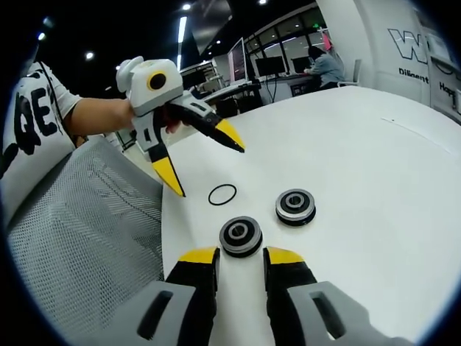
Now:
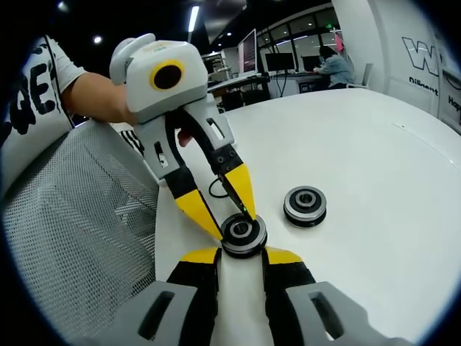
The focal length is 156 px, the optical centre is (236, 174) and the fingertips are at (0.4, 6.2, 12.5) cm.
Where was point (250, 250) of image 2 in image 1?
[247, 249]
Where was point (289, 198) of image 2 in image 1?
[279, 201]
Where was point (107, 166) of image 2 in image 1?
[111, 182]
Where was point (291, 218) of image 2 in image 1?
[282, 218]
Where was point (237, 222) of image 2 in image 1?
[234, 225]
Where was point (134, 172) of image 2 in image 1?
[137, 187]
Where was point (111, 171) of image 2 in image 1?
[116, 186]
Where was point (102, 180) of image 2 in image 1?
[109, 196]
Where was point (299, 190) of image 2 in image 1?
[288, 193]
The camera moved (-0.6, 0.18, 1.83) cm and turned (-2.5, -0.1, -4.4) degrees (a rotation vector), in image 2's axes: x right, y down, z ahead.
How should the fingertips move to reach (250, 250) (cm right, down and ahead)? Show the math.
In image 1: (247, 249)
Lens distortion: small
Without the rotation = (247, 249) rotated by (2.5, 0.1, 4.4) degrees = (242, 241)
Disparity in y = 241 - 250 = -9 px, too small to triangulate
Depth: about 11.4 cm
Right of the camera: about 1.1 cm
Down from the camera: about 6.0 cm
Offset = (right, down, depth) - fingertips = (1.1, 6.0, 11.4) - (0.4, 6.2, 12.5) = (0.7, -0.2, -1.1) cm
Between the fingers? yes
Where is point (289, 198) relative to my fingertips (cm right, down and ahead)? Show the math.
In image 1: (279, 201)
Lens distortion: small
Without the rotation = (279, 201) rotated by (2.5, 0.1, 4.4) degrees = (277, 197)
Disparity in x = 277 - 289 = -12 px
Pixels from centre = 277 - 236 = 41 px
Depth = (focal length * move right - pixels from centre * move ahead) / disparity = (156 * (-0.6) - 41 * 1.83) / (-12) = (-93.6 - 75.03) / (-12) = -168.63 / (-12) = 14.1 cm
Right of the camera = (x - centre x) * depth / focal length = (289 - 236) * 14.1 / 156 = 4.8 cm
Down from the camera = (y - centre y) * depth / focal length = (198 - 174) * 14.1 / 156 = 2.2 cm
Offset = (right, down, depth) - fingertips = (4.8, 2.2, 14.1) - (0.4, 6.2, 12.5) = (4.4, -4.0, 1.6) cm
Between the fingers? no
